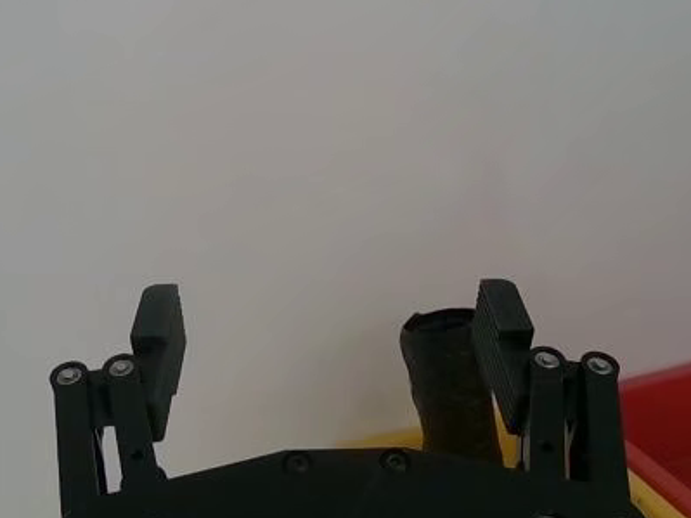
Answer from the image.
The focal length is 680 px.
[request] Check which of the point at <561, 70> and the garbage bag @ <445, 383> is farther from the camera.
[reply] The point at <561, 70>.
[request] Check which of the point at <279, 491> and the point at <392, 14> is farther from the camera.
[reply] The point at <392, 14>.
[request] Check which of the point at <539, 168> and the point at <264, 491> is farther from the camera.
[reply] The point at <539, 168>.
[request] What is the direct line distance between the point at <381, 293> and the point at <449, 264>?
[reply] Approx. 0.051 meters.
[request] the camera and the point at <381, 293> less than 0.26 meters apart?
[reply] No.
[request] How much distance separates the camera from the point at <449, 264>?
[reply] Approx. 0.462 meters.
